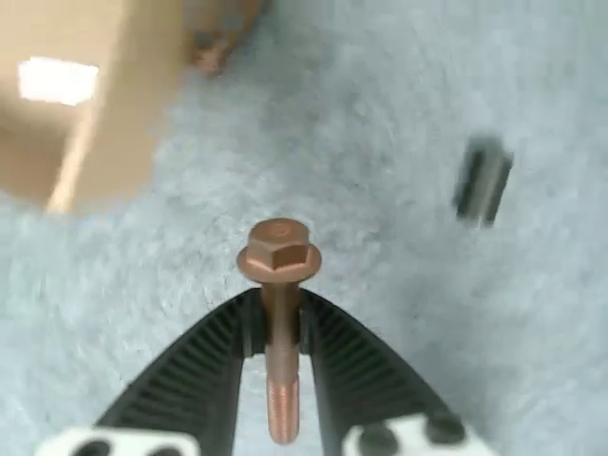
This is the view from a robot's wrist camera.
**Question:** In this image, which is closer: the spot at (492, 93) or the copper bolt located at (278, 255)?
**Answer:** The copper bolt located at (278, 255)

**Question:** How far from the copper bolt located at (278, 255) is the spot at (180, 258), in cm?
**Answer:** 14.6 cm

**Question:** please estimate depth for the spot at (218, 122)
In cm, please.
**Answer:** 22.6 cm

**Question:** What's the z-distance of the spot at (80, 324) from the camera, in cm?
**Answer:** 26.2 cm

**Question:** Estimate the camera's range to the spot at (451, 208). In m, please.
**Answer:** 0.224 m

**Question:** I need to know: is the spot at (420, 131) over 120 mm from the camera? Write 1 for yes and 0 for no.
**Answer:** 1

